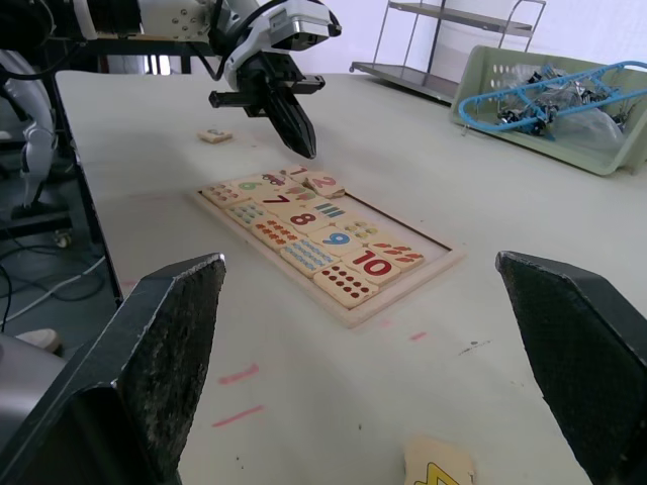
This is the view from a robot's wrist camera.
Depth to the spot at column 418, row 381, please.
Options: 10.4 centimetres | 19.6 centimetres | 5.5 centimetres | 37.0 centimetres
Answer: 19.6 centimetres
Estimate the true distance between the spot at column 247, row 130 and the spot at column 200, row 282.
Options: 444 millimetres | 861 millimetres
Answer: 444 millimetres
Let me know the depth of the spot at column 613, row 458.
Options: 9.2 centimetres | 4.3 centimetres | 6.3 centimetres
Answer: 6.3 centimetres
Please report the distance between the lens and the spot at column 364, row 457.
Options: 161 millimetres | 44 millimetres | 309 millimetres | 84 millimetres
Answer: 161 millimetres
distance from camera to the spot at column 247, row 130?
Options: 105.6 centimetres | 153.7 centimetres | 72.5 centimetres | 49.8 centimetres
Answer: 49.8 centimetres
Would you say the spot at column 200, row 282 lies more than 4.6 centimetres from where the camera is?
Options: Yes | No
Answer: Yes
